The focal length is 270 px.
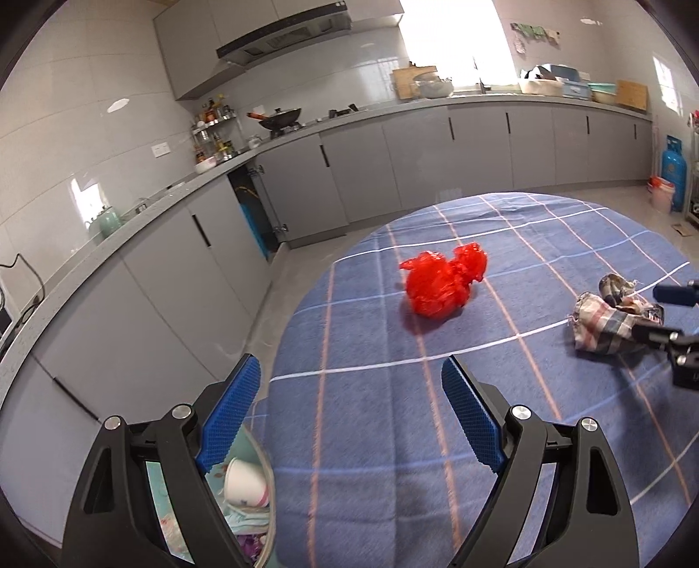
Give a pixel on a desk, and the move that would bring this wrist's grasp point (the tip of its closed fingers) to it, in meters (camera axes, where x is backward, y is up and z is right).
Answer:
(393, 437), offset (-0.042, -0.074, 0.032)

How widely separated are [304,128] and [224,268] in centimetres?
102.7

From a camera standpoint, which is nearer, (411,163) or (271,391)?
(271,391)

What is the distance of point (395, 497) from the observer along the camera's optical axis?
133 millimetres

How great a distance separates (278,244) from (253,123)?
110.3cm

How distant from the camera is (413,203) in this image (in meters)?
1.762

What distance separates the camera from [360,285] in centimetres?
32.8

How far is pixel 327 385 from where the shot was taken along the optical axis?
0.224 m

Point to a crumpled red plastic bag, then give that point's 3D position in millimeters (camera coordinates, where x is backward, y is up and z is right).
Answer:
(437,284), at (-232, 2, 78)

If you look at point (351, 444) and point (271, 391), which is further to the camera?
point (271, 391)

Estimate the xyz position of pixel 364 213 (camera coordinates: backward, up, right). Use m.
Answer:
(-1.812, 0.512, 0.102)

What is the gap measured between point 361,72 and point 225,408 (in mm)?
2350

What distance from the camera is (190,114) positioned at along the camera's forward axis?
5.312ft

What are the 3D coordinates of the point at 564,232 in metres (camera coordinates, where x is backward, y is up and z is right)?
(-0.298, 0.081, 0.317)

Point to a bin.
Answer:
(258,502)

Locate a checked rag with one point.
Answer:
[612, 323]

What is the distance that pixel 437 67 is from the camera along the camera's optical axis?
1530mm

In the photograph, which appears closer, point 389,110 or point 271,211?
point 389,110

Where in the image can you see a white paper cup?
(245, 483)

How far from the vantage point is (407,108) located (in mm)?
1353

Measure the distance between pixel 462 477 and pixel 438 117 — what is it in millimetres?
1783

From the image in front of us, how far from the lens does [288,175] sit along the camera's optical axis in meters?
1.635
